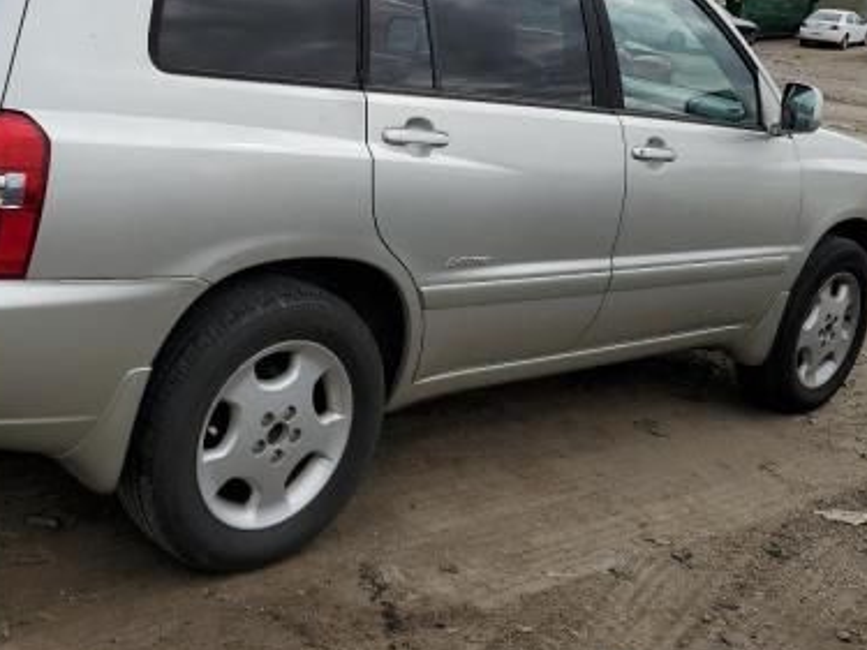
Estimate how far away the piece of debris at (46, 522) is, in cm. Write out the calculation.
Opposite edges: (25, 520), (67, 524)
Physical span ≈ 12.0 cm
Span in the image = √((67 - 25)² + (524 - 520)²) = 42 px
Focal length ≈ 1210 px
Distance from the camera = focal length × physical span / span in the image = 1210 × 12.0 / 42 = 345.7 cm
